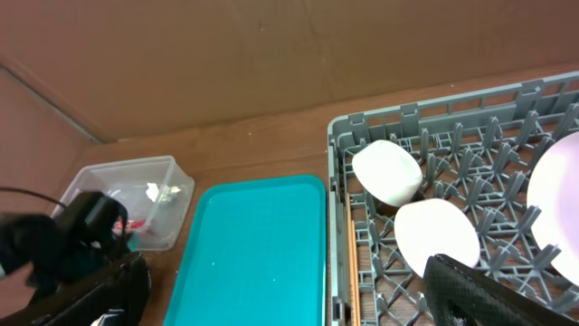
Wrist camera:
Q: the depth at the spot at [533, 223] in cm?
A: approx. 39.4 centimeters
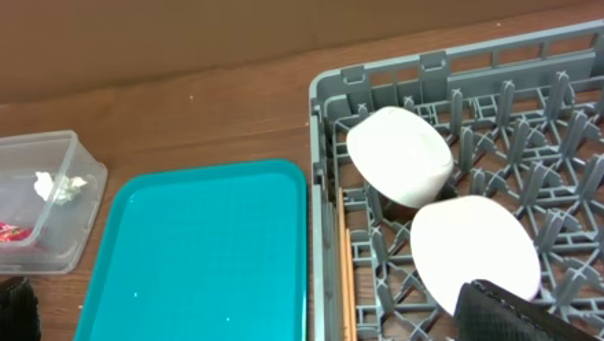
Q: the depth at the spot at [397, 98] in cm?
A: approx. 59.6 centimeters
